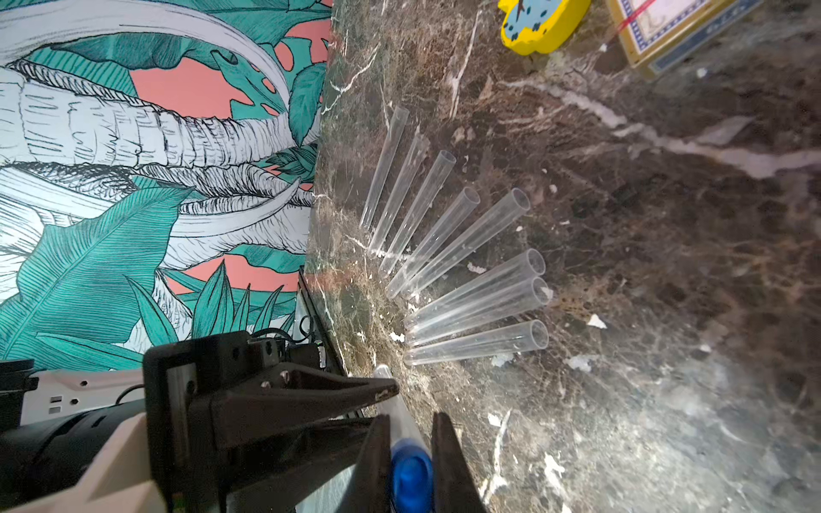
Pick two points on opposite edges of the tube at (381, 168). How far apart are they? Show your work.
Actual span ≈ 15.4 cm
Edges: (361, 227), (403, 108)
Span in the image = sqrt((403 - 361)^2 + (227 - 108)^2) = 126 px
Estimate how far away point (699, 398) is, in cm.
11.0
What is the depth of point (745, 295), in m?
0.10
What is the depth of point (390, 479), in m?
0.08
